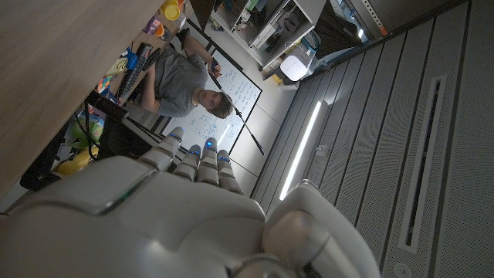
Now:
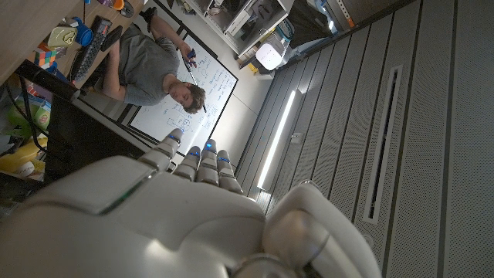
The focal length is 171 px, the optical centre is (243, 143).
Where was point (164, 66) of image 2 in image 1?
[193, 81]
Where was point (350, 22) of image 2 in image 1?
[382, 30]
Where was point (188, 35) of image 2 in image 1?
[216, 50]
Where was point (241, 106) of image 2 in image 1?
[264, 116]
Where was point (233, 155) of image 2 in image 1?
[254, 165]
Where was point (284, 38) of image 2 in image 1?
[310, 49]
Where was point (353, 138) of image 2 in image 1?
[387, 152]
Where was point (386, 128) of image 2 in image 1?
[427, 142]
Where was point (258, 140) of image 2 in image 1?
[281, 150]
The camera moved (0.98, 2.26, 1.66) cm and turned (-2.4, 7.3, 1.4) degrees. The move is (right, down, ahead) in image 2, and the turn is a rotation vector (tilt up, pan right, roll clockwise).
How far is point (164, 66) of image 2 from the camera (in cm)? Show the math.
Match in image 1: (193, 81)
Lens distortion: small, but non-square pixels can throw off triangulation
Estimated depth ≈ 116.0 cm
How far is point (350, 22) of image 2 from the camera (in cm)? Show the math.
Match in image 1: (382, 30)
Lens distortion: small, but non-square pixels can throw off triangulation
Estimated depth ≈ 162.0 cm
